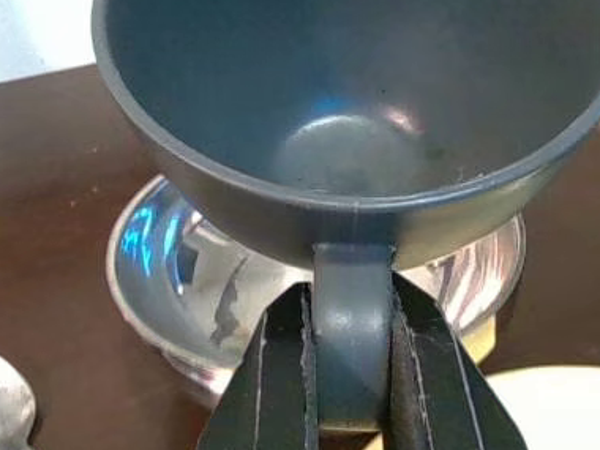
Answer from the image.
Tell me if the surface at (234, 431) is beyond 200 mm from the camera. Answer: no
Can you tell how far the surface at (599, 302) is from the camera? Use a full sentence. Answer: The surface at (599, 302) appears at a camera distance of 30.3 cm.
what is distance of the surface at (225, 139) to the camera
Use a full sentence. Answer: In this image, the depth of the surface at (225, 139) is roughly 15.8 cm.
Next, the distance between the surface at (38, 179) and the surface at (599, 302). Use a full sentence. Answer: A string stretched from the surface at (38, 179) to the surface at (599, 302) would measure 35.4 cm.
